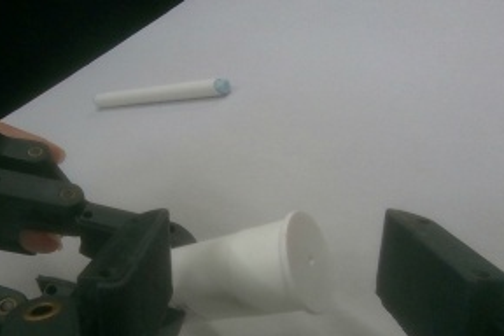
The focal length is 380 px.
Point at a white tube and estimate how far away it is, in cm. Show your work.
Pixel: (249, 273)
Edges: (247, 230), (253, 314)
Apparent size = √((253 − 247)² + (314 − 230)²) = 84 px
Real size ≈ 2.2 cm
Distance = focal length × real size ÷ apparent size = 380 × 2.2 ÷ 84 = 10.0 cm
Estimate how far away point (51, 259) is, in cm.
22.2
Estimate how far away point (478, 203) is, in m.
0.150
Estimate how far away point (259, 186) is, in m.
0.203
